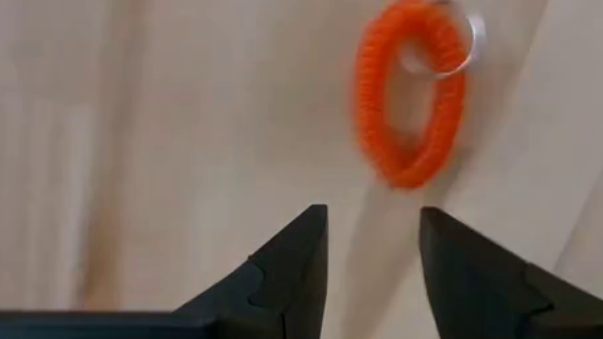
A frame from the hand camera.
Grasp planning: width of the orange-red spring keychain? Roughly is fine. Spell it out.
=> four centimetres
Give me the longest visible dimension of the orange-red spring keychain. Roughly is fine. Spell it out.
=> six centimetres
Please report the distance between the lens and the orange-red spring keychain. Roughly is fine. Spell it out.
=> thirteen centimetres
